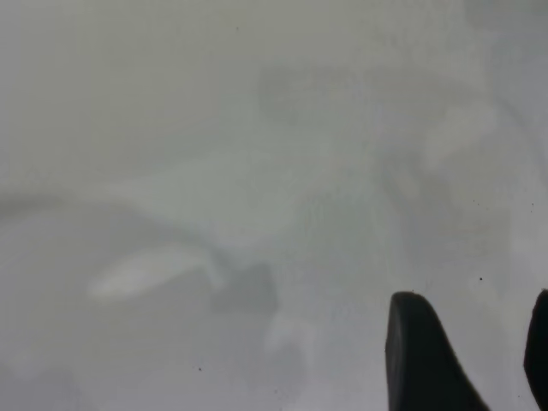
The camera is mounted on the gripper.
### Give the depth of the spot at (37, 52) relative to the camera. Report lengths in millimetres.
195 millimetres

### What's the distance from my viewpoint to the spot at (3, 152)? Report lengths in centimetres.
18.7 centimetres

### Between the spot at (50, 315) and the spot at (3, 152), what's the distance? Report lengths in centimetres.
6.0 centimetres

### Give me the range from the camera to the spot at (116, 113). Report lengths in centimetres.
20.5 centimetres

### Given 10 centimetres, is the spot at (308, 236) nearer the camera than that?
no

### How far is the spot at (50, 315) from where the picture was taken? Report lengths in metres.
0.190 metres

